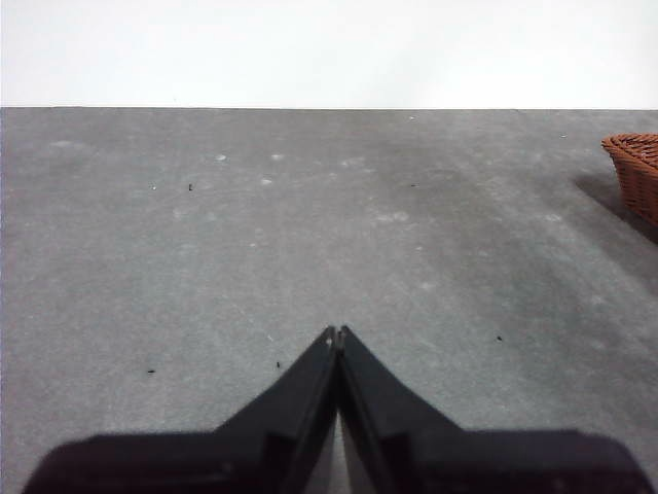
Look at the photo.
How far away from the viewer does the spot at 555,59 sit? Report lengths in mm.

Around 732mm

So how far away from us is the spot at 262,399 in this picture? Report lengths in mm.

Around 90mm

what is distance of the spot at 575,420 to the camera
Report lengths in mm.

Around 255mm

